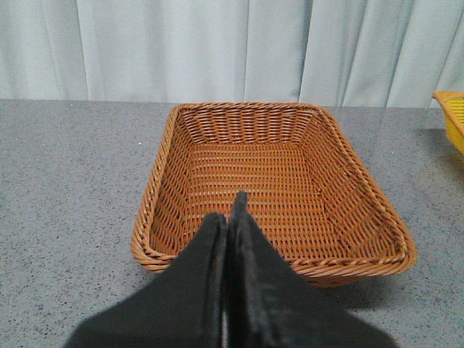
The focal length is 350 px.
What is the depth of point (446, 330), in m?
0.311
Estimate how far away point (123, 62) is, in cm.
69.0
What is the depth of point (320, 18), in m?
0.650
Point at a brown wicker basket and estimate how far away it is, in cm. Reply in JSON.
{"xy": [270, 189], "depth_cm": 46.6}
